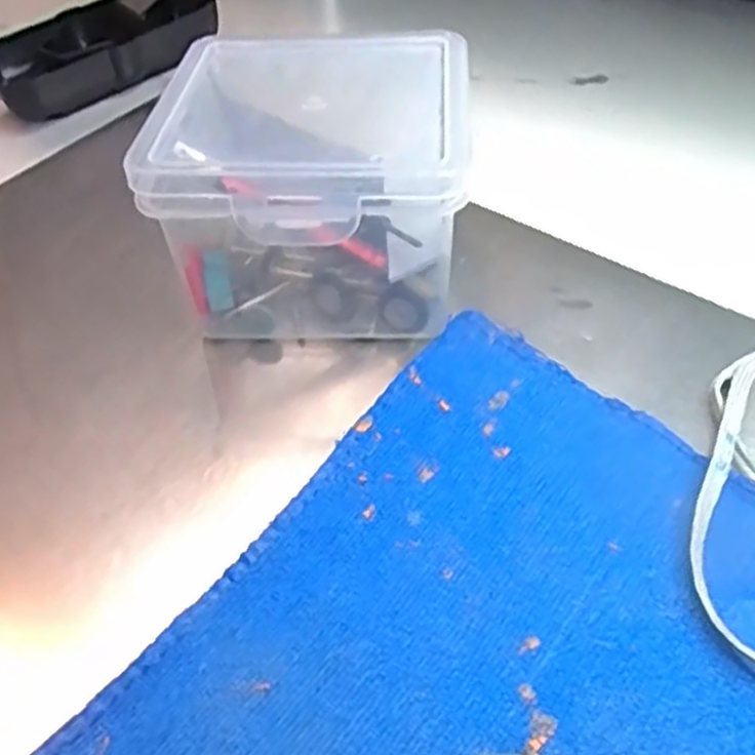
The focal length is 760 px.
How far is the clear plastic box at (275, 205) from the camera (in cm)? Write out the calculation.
Endpoints: (123, 171), (468, 171)
Physical size ≈ 10.7 cm
Size in the image = 468 - 123 = 345 px
Distance from the camera = focal length × physical size / size in the image = 760 × 10.7 / 345 = 23.6 cm
